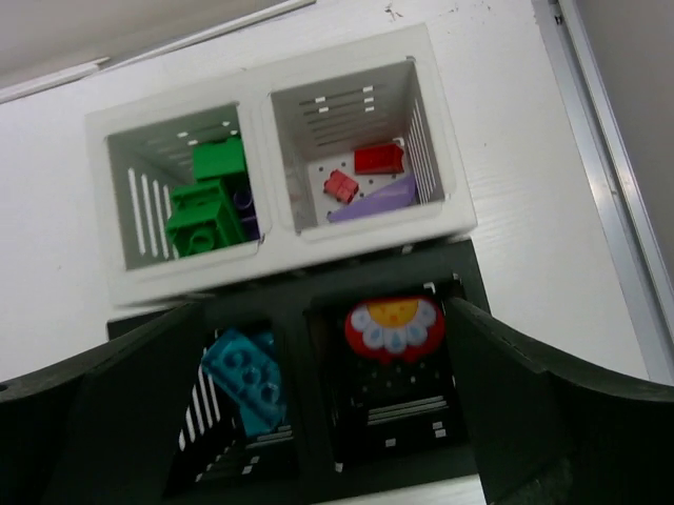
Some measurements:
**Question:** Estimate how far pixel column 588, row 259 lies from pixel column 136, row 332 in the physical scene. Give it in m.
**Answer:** 0.314 meters

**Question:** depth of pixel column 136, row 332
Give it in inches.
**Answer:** 4.4 inches

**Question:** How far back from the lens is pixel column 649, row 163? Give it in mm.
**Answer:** 326 millimeters

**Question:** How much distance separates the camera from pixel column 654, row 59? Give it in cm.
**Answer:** 30.7 centimeters

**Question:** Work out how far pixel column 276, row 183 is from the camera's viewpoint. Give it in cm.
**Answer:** 20.5 centimeters

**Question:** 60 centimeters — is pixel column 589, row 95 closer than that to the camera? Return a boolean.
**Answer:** true

